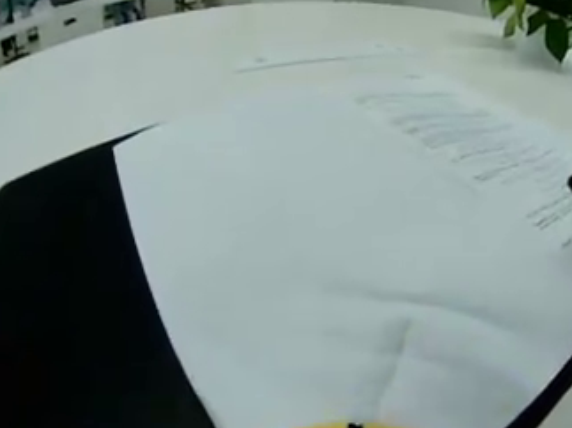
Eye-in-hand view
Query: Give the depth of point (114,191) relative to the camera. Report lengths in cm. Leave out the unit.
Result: 23
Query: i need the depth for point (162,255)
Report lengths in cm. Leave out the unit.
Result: 18
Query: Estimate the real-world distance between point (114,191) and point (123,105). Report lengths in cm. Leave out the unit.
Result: 16
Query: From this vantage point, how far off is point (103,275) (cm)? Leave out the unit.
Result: 17
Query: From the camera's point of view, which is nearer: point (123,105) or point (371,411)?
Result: point (371,411)
